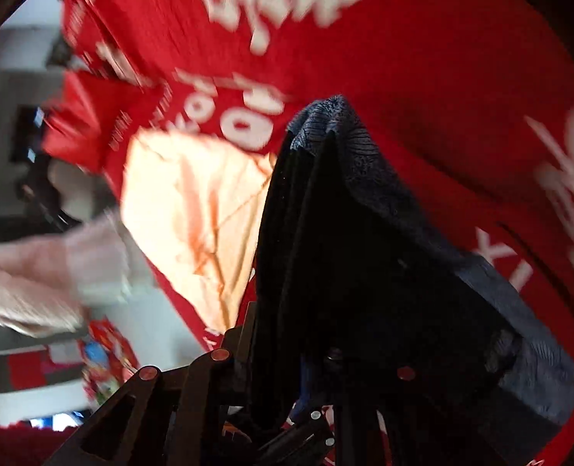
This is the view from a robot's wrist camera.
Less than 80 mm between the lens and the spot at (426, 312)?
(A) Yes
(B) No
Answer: (B) No
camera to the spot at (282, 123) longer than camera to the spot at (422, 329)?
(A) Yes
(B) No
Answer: (A) Yes
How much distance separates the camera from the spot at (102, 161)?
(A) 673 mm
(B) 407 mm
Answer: (A) 673 mm
